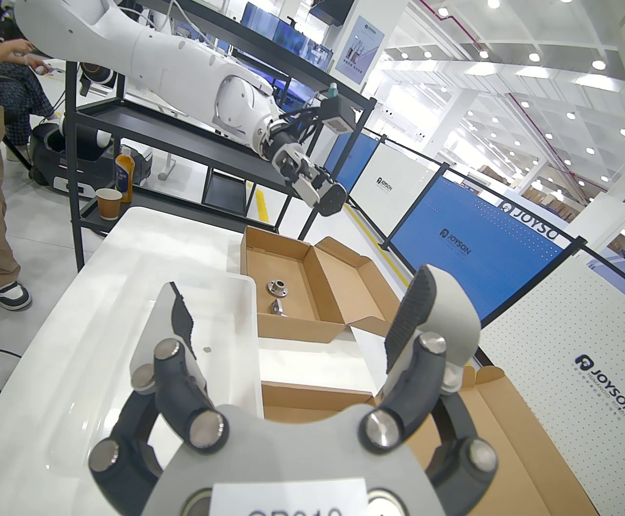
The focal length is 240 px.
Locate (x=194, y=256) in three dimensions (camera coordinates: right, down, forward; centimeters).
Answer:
(-25.2, 1.5, 50.9)

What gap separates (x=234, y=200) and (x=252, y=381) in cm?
130.7

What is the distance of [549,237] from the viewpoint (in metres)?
1.552

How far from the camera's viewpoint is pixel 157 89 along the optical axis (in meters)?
0.378

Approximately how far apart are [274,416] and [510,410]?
379 mm

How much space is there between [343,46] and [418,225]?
2016 millimetres

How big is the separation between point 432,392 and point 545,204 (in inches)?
266.79

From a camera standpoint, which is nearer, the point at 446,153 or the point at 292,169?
the point at 292,169

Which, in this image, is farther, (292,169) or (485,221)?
(485,221)

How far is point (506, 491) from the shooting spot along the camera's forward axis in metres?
0.279

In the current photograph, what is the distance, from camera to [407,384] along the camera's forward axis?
6.7 centimetres

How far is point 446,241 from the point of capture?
217.0 centimetres

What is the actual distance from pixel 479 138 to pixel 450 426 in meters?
6.447

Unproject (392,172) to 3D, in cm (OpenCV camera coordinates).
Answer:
(92.5, -86.7, 261.2)

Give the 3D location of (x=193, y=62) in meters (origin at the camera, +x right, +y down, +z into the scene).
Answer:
(-0.182, -0.293, 0.351)

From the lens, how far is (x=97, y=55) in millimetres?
342

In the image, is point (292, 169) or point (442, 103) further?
point (442, 103)

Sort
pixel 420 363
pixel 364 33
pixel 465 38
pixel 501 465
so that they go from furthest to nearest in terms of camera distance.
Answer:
pixel 465 38 > pixel 364 33 > pixel 501 465 > pixel 420 363

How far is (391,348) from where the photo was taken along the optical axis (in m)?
0.097

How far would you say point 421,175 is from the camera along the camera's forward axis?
2.327 metres

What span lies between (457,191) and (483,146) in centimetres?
405.2

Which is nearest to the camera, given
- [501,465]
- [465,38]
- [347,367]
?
[501,465]

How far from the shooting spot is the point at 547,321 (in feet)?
4.650
